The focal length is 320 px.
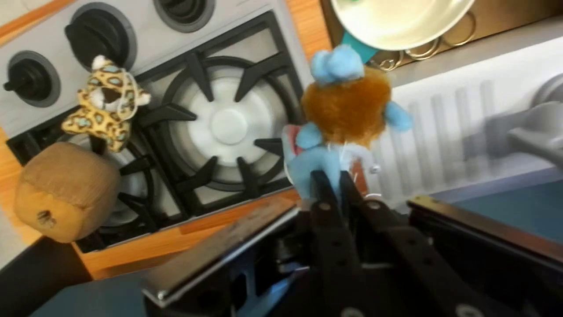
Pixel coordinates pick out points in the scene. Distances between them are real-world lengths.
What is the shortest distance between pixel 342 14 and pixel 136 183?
238mm

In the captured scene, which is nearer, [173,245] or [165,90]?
[165,90]

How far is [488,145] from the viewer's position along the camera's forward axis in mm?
266

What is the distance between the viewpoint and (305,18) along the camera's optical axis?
255 mm

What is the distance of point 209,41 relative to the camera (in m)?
0.25

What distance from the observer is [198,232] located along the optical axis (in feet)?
1.08

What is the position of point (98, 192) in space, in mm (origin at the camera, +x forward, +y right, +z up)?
(252, -142, -26)

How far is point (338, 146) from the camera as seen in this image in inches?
6.21

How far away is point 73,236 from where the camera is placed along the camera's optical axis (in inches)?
10.05

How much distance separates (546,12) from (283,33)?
268mm

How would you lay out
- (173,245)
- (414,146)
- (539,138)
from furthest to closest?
(173,245) > (414,146) > (539,138)

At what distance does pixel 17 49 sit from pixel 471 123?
38.9 cm

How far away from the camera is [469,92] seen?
257mm

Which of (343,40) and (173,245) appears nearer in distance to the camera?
(343,40)

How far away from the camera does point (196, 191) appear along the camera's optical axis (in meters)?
0.30

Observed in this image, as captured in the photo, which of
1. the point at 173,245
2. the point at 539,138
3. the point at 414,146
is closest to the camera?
the point at 539,138

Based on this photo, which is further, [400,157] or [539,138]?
[400,157]

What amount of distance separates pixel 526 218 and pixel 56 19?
0.38 meters

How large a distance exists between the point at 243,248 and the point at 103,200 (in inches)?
8.07

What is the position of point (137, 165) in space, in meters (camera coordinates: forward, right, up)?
(0.280, -0.125, -0.005)

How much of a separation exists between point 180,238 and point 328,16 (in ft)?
0.83

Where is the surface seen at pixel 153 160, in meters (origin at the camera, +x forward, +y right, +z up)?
(0.281, -0.110, -0.001)

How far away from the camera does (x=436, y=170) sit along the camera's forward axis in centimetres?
28.0
